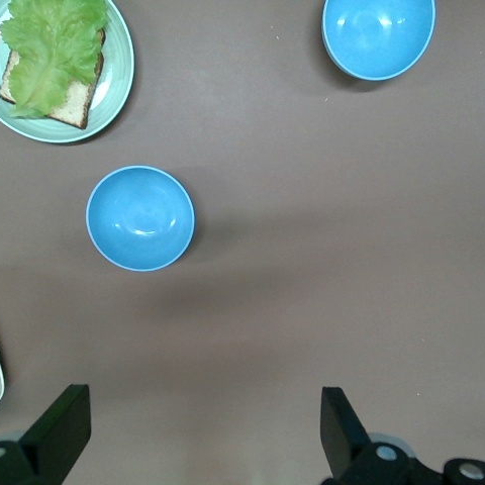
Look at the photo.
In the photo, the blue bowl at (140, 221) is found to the left of the gripper.
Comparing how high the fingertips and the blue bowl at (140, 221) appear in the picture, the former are lower.
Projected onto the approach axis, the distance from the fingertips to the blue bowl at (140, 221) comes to 36 cm.
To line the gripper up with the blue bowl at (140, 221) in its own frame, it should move 11 cm left and 6 cm up.
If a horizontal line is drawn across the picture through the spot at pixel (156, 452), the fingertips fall above it.
